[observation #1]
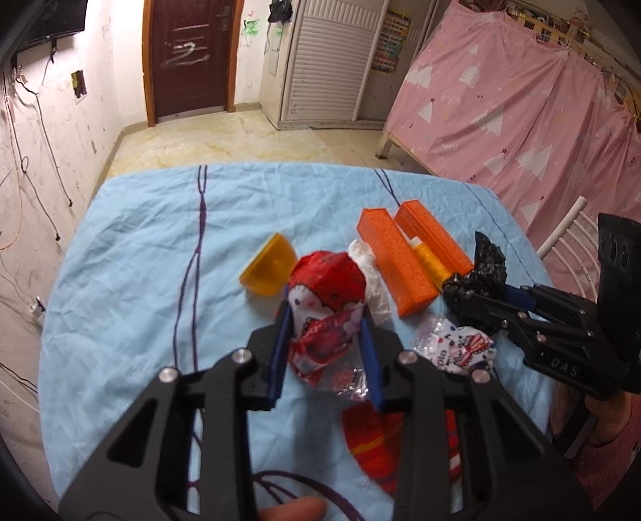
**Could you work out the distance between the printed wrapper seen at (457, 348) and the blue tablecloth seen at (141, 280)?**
21.9 centimeters

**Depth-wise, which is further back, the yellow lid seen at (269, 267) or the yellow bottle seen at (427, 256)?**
The yellow bottle

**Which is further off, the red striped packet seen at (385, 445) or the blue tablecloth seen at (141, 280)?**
The blue tablecloth

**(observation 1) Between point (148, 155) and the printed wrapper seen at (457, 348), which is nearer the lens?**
The printed wrapper seen at (457, 348)

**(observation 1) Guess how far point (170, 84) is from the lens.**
153.4 centimeters

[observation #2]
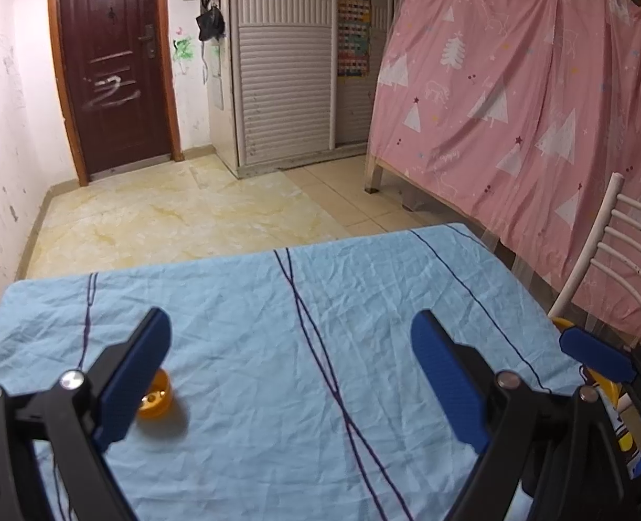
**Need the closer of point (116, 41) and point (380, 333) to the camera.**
Point (380, 333)

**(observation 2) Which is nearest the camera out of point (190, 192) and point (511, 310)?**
Point (511, 310)

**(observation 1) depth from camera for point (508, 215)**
31.5 centimeters

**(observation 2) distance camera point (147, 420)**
18.3 centimeters

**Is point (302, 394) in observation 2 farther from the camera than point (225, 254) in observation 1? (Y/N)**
Y

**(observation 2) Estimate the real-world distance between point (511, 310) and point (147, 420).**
33.2 centimeters

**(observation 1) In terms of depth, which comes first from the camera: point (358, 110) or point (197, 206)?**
Point (197, 206)

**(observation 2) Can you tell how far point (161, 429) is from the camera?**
18.0 centimeters

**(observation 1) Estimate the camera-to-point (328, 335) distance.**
9.9 centimeters

